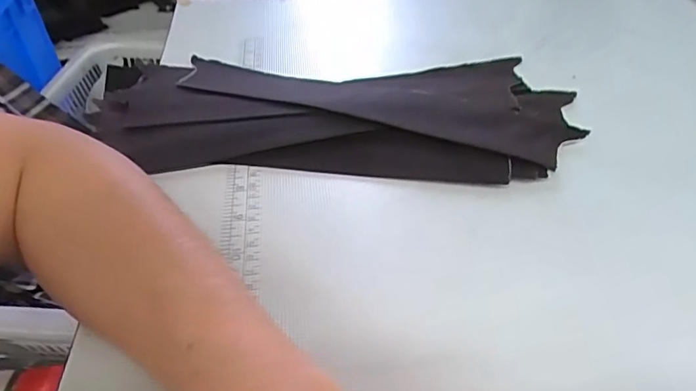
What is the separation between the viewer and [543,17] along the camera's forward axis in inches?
22.98

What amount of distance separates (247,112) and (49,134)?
132mm

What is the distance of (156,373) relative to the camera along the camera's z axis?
20.3 centimetres

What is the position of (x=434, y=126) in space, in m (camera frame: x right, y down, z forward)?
(0.058, -0.046, 0.336)

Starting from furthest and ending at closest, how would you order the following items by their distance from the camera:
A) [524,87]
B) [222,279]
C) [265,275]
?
[524,87] > [265,275] > [222,279]

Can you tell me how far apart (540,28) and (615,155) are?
0.286 meters

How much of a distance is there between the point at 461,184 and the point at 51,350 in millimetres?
402

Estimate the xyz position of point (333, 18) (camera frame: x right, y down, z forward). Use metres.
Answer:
(-0.017, -0.207, 0.587)

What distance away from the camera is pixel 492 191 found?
0.320 meters

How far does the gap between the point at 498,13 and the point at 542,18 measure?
0.165 feet

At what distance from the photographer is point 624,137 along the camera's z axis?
37.8cm

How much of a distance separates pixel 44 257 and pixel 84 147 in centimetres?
6.4

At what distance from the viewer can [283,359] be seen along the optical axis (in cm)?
19.6

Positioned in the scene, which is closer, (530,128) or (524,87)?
(530,128)

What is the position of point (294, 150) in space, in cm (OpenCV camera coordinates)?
(-3.5, -3.0, 32.9)

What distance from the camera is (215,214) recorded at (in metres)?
0.304

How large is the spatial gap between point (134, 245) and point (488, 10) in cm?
52.6

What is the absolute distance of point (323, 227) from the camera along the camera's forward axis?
31.1cm

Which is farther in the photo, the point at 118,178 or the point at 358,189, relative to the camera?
the point at 358,189

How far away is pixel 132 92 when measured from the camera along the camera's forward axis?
0.375m

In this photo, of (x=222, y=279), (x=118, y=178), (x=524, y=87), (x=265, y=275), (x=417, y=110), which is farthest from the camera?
(x=524, y=87)

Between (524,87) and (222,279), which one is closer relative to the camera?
(222,279)

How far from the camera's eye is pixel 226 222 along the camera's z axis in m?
0.298
